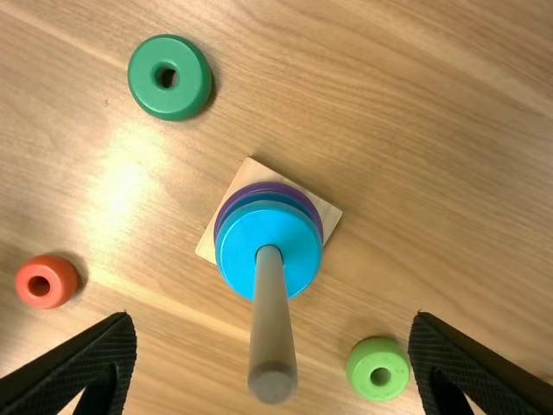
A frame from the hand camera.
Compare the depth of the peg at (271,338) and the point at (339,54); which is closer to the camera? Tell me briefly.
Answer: Closer: the peg at (271,338)
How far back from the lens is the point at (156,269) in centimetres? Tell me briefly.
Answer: Roughly 27.8 cm.
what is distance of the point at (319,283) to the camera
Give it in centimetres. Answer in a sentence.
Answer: The depth is 28.2 cm.
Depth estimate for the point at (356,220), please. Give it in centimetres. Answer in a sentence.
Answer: It's about 27.2 cm away.
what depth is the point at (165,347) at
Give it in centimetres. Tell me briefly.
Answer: Approximately 29.2 cm.
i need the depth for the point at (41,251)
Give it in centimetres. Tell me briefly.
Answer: Looks like 27.4 cm.
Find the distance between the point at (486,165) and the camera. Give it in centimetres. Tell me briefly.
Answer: 26.4 cm from the camera.
